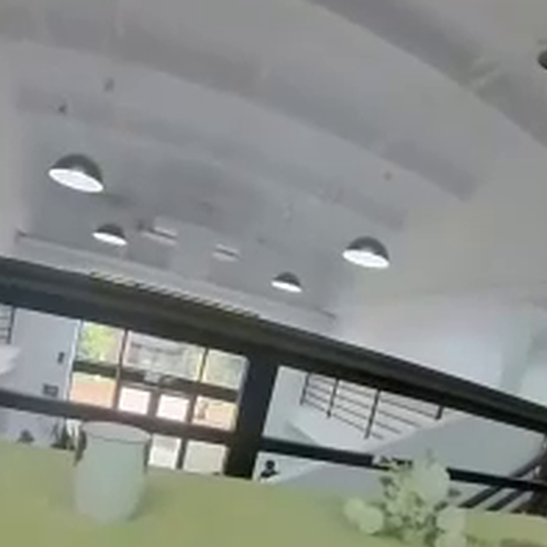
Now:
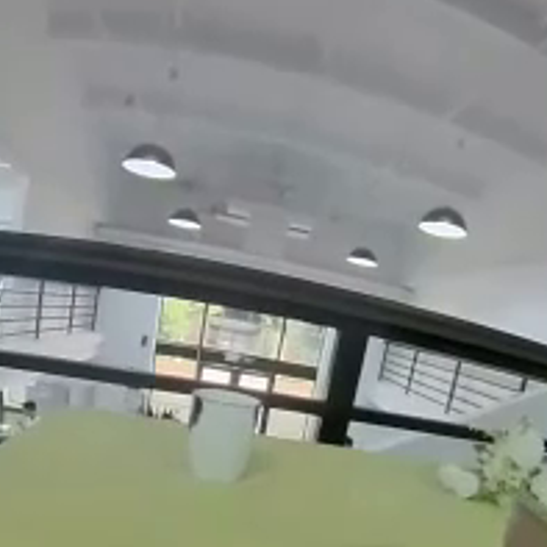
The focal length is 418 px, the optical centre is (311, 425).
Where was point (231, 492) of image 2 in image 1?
[119, 534]
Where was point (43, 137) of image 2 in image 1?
out of view
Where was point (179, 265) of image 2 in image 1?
[94, 287]
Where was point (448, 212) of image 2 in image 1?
[371, 242]
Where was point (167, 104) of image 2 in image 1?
[101, 115]
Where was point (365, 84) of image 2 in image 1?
[298, 112]
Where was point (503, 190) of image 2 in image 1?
[426, 223]
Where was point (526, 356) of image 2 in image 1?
[439, 389]
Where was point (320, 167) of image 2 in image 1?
[249, 191]
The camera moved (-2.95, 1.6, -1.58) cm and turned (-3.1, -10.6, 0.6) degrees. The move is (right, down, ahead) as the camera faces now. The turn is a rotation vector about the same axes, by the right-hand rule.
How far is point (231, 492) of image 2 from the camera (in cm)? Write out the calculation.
Match in image 1: (119, 534)
Lens distortion: too large to triangulate
Estimated depth ≈ 43.8 cm
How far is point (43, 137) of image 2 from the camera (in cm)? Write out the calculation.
Match in image 1: out of view, so can't triangulate
Estimated depth ≈ 372.4 cm
